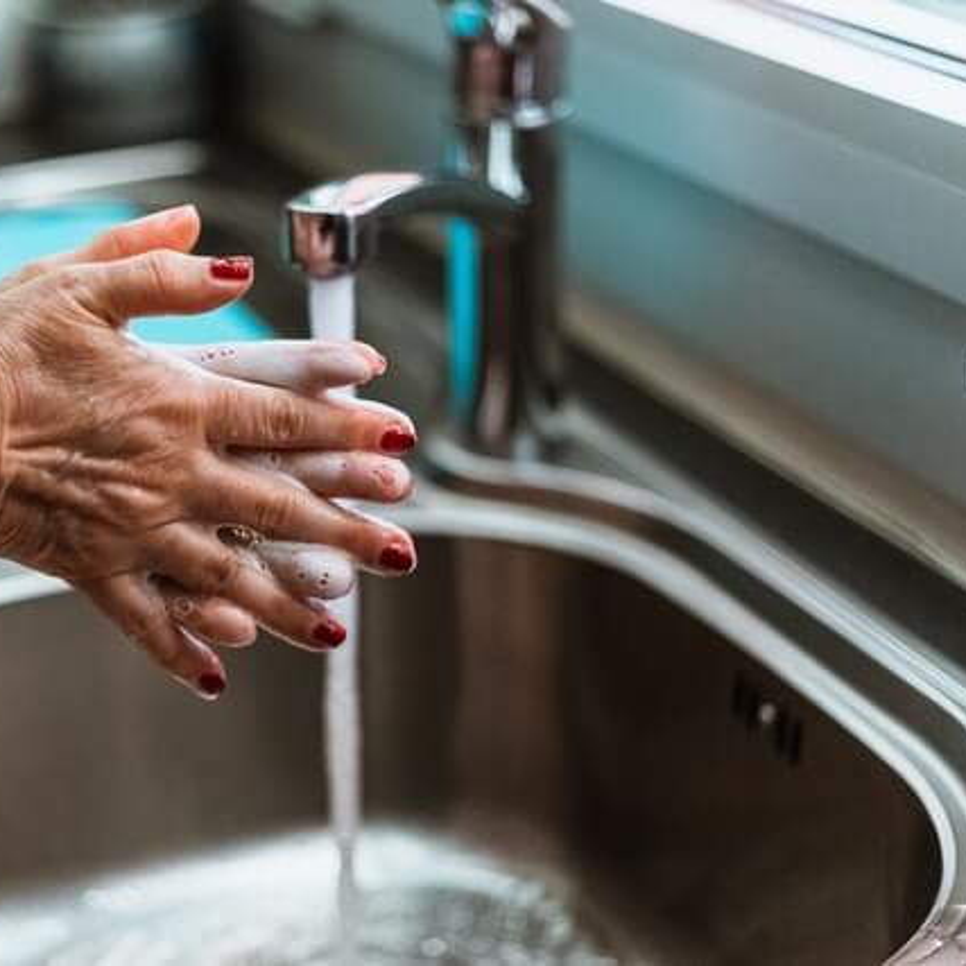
1. please estimate depth for the curved faucet spout
A rough figure will do. Tell me briefly.
Roughly 4 feet.
2. What's the z-distance of pixel 679,320 from the camera? A rough figure will do. Tell me briefly.
The camera is 5 feet from pixel 679,320.
3. Is the distance from the camera to pixel 125,596 smaller than the distance from the camera to pixel 460,421? (yes/no)
yes
4. Can you tell how far pixel 890,645 is from the camera? A rough figure will do. Tell me briefly.
Somewhere near 4 feet.
5. Say how far pixel 679,320 is from the curved faucet spout near 374,202. A rough figure will do. Tell me briefly.
Close to 1 foot.
6. How far is it from pixel 890,645 over to pixel 125,596? A rough figure will do. Tell me briefly.
Approximately 1 foot.
